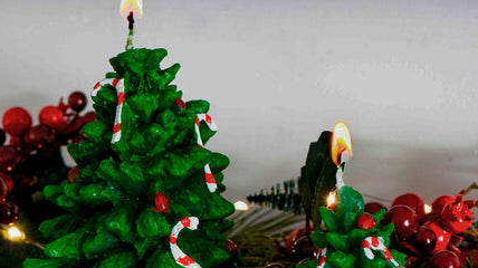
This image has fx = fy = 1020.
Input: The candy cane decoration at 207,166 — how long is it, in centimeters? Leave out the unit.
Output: 2.9
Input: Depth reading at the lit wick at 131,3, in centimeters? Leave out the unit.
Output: 38.4
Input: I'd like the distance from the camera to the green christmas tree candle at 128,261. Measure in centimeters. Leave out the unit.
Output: 37.0
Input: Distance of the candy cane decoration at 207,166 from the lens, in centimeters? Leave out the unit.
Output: 38.2
